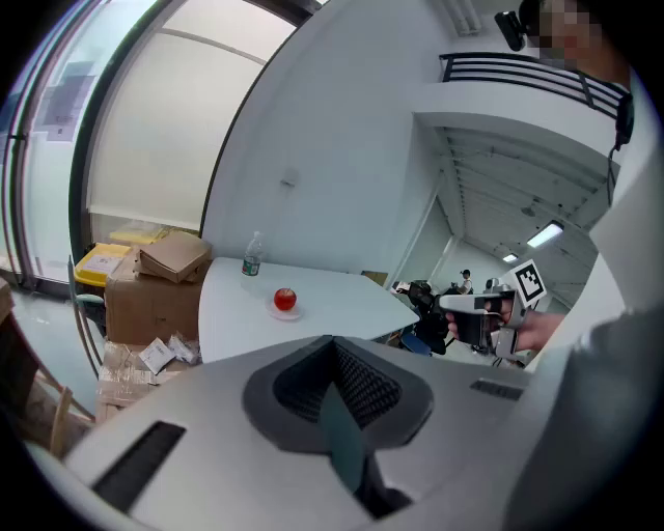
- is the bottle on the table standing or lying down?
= Standing upright
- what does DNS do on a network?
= Translates domain names to IP addresses
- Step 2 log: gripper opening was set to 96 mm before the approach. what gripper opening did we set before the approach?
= It was set to 96 mm.
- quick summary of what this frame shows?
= A fisheye view of a bright white room with a table holding a few items, cardboard boxes by the window, and a person on the right holding a gripper device.
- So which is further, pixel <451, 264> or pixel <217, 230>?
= pixel <451, 264>
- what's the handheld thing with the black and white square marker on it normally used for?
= It looks like a hand-held gripper, used for grasping objects and recording manipulation demos.
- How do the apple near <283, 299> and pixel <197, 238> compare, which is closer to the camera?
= apple near <283, 299>
